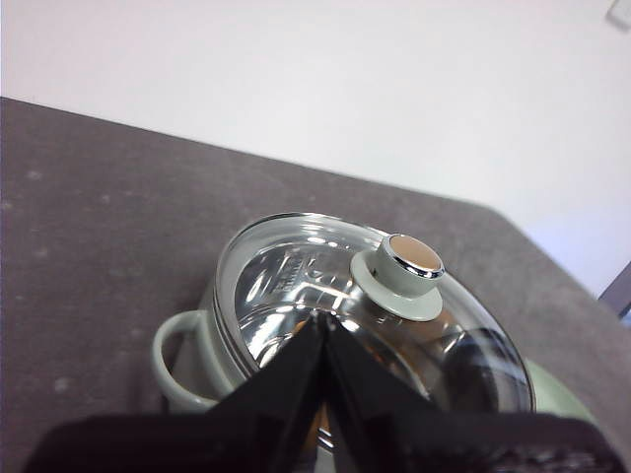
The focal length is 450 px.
The lid at (292, 266) — depth in centimetres? Just the number. 39.0
